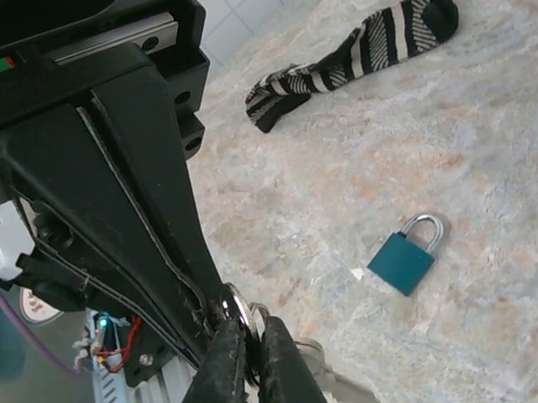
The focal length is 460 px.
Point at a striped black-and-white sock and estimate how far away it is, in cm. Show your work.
Pixel: (405, 30)
Edge pixels: (245, 111), (454, 4)
Size in pixels = sqrt((454 - 245)^2 + (111 - 4)^2) = 235 px
True size ≈ 24.8 cm
Distance = focal length * true size / size in pixels = 460 * 24.8 / 235 = 48.5 cm
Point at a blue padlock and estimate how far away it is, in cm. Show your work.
Pixel: (402, 263)
Edge pixels: (387, 282), (435, 215)
Size in pixels = sqrt((435 - 387)^2 + (282 - 215)^2) = 82 px
True size ≈ 6.3 cm
Distance = focal length * true size / size in pixels = 460 * 6.3 / 82 = 35.3 cm
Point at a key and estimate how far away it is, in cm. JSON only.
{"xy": [346, 390], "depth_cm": 31.5}
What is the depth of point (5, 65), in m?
0.113
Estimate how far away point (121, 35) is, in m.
0.131
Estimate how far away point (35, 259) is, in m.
0.393
